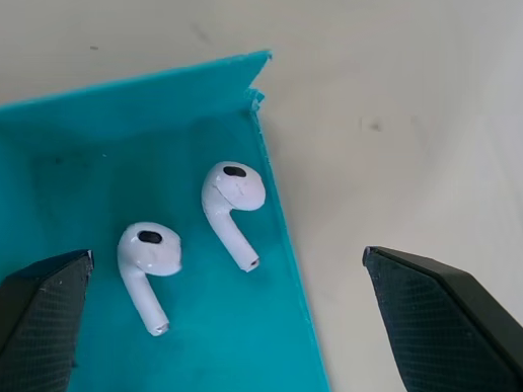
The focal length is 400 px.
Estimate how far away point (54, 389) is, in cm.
7.8
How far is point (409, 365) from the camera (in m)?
0.083
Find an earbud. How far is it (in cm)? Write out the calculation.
Location: (149, 249)
Opposite edges: (149, 223), (149, 332)
Apparent size = 332 − 223 = 109 px
True size ≈ 3.9 cm
Distance from the camera = focal length × true size ÷ apparent size = 400 × 3.9 ÷ 109 = 14.3 cm
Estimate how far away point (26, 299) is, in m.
0.070
